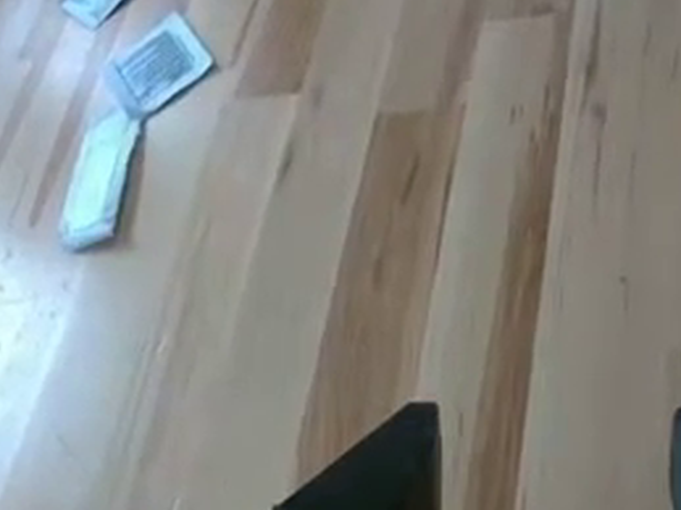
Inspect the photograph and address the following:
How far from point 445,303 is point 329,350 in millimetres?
50

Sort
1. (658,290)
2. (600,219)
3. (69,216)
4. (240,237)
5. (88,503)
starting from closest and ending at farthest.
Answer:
(658,290), (600,219), (88,503), (240,237), (69,216)

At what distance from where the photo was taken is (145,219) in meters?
0.43

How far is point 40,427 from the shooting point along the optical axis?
0.39 m

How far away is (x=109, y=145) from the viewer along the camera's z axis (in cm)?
46.4

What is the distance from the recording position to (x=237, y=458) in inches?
13.18

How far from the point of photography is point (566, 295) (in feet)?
1.00

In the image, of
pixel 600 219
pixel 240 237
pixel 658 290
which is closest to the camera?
pixel 658 290

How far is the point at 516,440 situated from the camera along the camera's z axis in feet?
0.94

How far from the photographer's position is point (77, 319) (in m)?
0.41

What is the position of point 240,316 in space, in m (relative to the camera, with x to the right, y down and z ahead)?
(-0.040, 0.026, 0.370)

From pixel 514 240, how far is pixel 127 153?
0.709ft

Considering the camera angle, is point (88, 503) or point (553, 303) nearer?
point (553, 303)

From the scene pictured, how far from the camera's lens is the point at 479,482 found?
11.23 inches

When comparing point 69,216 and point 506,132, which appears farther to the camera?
point 69,216

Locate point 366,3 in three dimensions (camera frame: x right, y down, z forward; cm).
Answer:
(1.5, -12.5, 43.8)

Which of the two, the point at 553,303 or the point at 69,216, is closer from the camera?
the point at 553,303

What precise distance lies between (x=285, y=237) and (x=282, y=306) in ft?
0.11

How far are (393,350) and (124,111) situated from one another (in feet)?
0.74

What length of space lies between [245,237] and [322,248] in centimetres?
4.1

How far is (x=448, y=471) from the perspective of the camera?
29.3 centimetres

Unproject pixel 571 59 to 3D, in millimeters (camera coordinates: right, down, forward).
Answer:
(100, -85, 362)

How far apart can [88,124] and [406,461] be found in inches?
16.97
